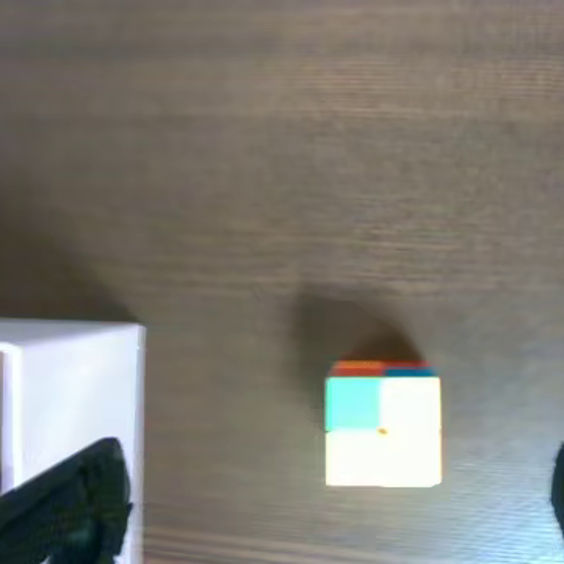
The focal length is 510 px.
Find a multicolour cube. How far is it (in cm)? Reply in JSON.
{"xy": [384, 394], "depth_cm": 22.9}
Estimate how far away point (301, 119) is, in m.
0.287
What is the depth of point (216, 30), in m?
0.290
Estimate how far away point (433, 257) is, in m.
0.281
